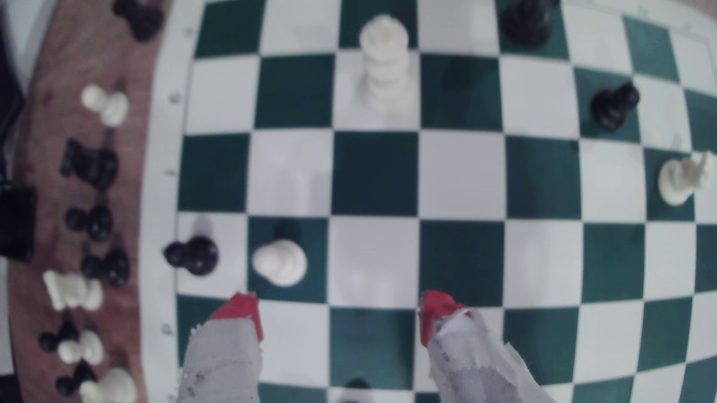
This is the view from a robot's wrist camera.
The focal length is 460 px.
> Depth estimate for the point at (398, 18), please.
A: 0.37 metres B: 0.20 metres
B
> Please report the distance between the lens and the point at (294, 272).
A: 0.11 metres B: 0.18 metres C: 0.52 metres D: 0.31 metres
B
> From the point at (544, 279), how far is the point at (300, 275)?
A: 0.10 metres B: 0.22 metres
A
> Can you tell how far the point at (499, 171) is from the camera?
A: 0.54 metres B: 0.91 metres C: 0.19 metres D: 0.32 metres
C
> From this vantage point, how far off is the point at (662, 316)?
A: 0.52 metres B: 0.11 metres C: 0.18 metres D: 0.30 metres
C
